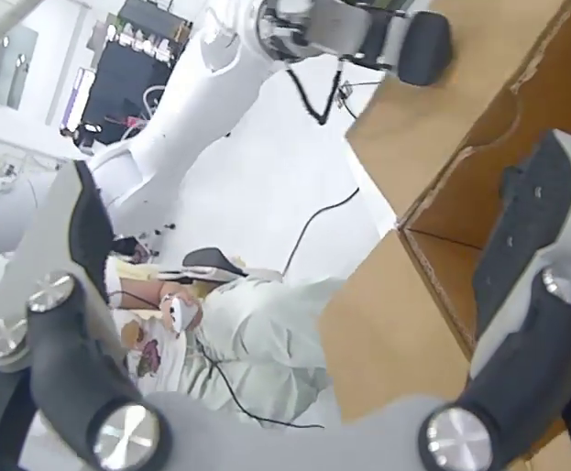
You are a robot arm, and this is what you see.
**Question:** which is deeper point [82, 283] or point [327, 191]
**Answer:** point [327, 191]

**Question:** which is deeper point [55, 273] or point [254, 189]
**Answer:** point [254, 189]

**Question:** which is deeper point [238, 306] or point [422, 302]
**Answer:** point [238, 306]

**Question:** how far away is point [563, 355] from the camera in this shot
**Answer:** about 2.6 inches

